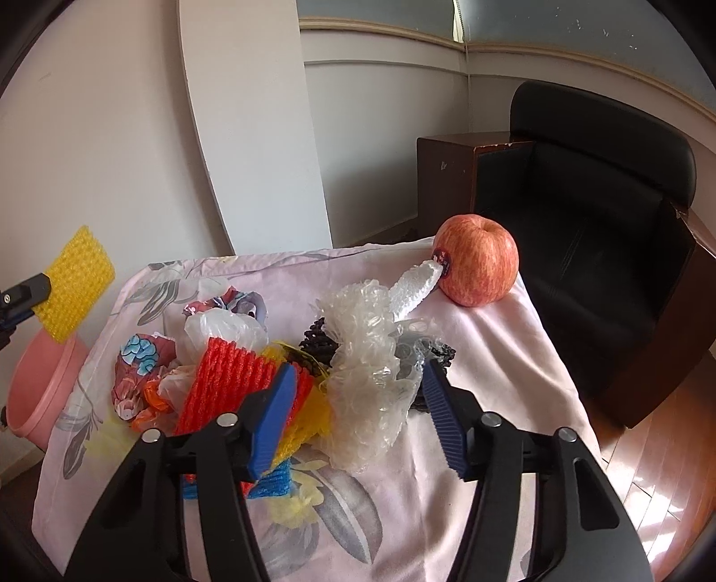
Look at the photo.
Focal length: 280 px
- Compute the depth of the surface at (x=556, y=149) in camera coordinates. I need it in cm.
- 68.5 centimeters
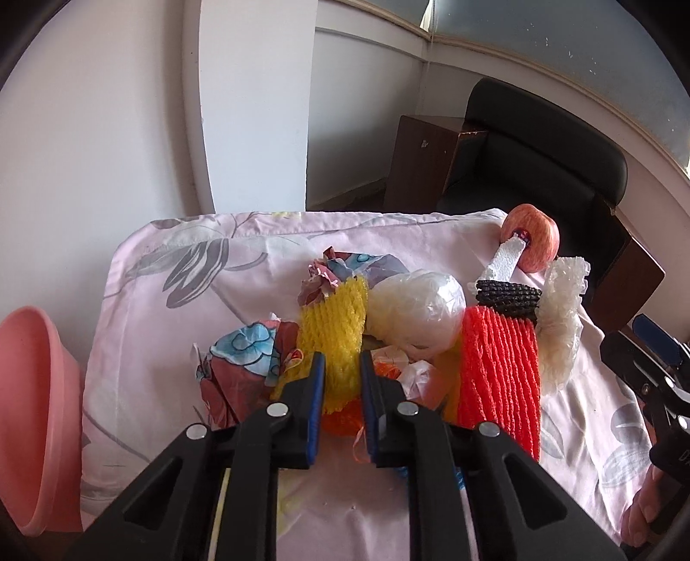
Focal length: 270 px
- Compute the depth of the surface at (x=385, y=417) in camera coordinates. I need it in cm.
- 7.6 centimeters
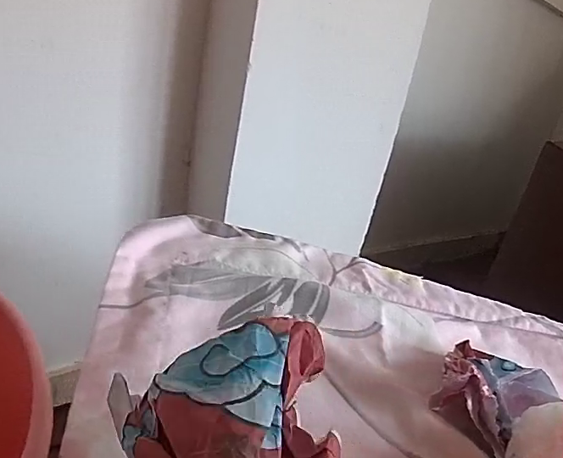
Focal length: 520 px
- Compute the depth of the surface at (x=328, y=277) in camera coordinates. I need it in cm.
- 35.4 centimeters
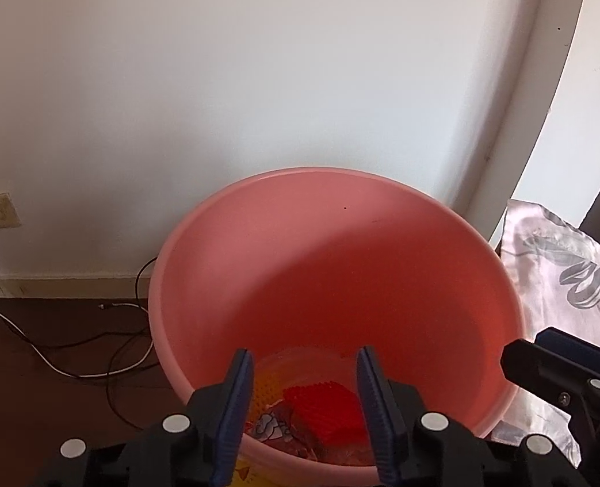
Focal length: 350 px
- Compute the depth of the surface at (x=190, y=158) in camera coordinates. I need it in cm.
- 58.9 centimeters
